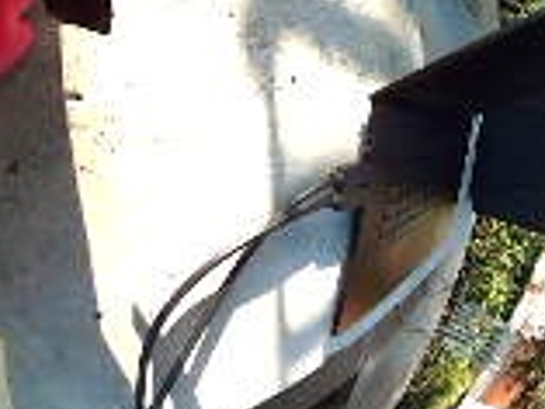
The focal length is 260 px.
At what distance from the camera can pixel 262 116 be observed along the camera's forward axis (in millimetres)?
140

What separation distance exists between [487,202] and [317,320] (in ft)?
1.785

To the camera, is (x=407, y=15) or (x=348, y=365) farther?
(x=348, y=365)

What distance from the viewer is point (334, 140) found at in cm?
18.3

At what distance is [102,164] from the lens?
0.101 m

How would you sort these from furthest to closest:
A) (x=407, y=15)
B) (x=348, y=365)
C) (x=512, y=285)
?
(x=512, y=285) > (x=348, y=365) > (x=407, y=15)

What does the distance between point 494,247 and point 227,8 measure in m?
4.608

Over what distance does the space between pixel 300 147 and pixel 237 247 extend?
0.238ft

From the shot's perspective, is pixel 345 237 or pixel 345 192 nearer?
pixel 345 192

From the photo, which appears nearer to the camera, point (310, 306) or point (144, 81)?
point (144, 81)

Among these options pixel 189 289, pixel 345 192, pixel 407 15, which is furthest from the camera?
pixel 407 15

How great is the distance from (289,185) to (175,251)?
7.9cm

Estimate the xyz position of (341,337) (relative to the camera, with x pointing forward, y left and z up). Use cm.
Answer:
(31.7, -8.5, -17.3)

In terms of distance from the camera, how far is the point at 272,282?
194 mm

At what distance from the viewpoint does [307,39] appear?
14.2 centimetres

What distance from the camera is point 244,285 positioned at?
0.586 ft

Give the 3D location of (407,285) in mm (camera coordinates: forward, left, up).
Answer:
(434, -237, -154)

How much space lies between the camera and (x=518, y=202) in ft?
1.440

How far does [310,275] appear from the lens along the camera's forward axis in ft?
0.725

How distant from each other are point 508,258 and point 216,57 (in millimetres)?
4651

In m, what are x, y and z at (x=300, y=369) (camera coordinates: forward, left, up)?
(0.279, -0.029, -0.189)

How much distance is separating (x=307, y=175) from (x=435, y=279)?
2.989m

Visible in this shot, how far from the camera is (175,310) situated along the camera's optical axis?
0.489 feet
